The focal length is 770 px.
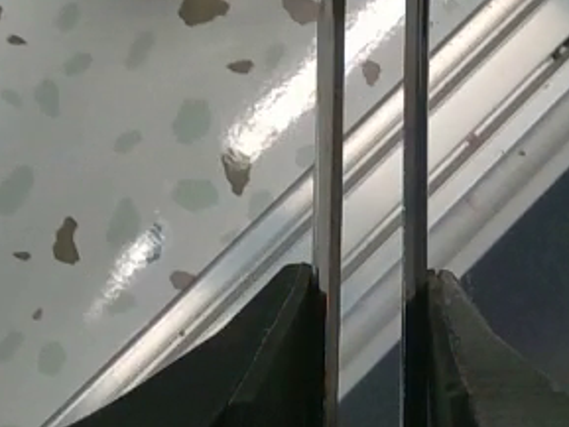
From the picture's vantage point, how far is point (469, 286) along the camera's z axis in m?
0.363

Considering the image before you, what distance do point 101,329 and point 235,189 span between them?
8.0 centimetres

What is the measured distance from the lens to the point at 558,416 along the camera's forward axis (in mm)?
77

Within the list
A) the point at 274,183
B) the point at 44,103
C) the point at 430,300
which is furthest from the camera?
the point at 274,183

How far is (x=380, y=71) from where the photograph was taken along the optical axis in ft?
1.098

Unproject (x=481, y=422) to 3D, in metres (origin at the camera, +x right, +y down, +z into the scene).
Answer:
(0.020, 0.021, 0.076)

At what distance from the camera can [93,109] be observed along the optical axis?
0.318 m

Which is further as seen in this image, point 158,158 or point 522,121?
point 522,121

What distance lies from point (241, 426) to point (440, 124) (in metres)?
0.278

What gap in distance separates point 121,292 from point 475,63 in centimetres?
18.4

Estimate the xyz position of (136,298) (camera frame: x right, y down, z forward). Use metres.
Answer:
(-0.060, 0.035, 0.340)

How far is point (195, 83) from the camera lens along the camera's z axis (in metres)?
0.323

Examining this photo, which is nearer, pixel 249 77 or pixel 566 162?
pixel 249 77

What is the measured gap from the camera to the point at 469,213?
13.97 inches

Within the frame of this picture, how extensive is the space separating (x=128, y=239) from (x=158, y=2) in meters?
0.097

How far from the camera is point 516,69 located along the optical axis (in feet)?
1.128

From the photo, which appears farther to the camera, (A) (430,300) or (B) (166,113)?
(B) (166,113)

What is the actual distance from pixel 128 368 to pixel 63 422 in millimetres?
33

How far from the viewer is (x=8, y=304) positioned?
331 millimetres

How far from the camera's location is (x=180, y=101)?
0.323 metres

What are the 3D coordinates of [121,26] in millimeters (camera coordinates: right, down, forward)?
(-64, -74, 313)

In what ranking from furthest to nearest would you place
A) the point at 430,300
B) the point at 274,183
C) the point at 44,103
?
1. the point at 274,183
2. the point at 44,103
3. the point at 430,300
